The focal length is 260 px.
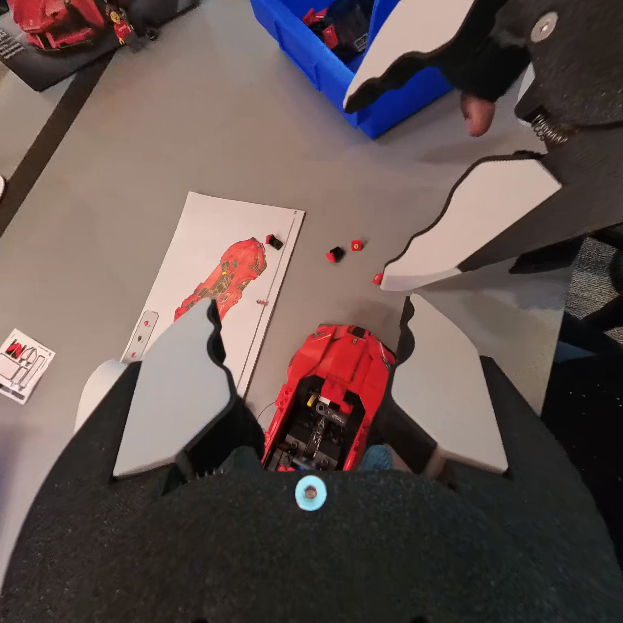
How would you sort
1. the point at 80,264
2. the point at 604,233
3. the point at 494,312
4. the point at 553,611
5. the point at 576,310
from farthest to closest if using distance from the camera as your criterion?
the point at 576,310 → the point at 80,264 → the point at 604,233 → the point at 494,312 → the point at 553,611

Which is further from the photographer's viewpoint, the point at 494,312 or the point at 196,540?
the point at 494,312

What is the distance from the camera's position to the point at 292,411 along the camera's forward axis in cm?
19.7

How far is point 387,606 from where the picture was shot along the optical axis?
38 millimetres

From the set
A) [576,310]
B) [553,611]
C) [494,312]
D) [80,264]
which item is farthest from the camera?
[576,310]

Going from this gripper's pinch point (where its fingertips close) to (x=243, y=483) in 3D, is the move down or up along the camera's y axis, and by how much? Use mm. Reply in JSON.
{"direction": "down", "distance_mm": 42}

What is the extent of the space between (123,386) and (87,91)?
48.1cm

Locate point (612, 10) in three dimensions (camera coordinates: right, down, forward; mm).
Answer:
(73, -73, 64)

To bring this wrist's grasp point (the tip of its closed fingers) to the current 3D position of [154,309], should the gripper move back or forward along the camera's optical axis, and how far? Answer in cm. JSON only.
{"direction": "forward", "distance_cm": 10.2}

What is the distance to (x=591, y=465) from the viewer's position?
17.8cm

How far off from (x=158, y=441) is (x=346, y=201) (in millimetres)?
228

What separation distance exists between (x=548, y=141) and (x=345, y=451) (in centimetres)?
19.2

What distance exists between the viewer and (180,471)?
60mm

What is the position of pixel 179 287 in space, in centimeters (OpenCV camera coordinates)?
(-12.5, -2.2, 24.7)

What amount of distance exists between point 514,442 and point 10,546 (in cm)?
37.2

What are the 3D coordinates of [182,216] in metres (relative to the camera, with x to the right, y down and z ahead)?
(-0.132, -0.097, 0.266)

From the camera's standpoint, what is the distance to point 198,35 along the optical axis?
13.07 inches

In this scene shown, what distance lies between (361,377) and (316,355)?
34mm

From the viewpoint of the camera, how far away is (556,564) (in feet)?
0.143

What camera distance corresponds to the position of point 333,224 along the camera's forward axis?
0.766ft

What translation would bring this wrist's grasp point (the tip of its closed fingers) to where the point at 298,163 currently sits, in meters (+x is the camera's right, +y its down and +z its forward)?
(-0.013, -0.136, 0.112)

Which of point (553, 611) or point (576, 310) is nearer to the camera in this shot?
point (553, 611)

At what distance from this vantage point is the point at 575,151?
7.5cm

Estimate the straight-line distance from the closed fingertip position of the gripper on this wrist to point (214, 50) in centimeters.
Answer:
37.6

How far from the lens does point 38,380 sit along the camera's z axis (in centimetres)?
25.1

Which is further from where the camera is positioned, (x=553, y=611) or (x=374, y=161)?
(x=374, y=161)

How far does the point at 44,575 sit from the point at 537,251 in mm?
173
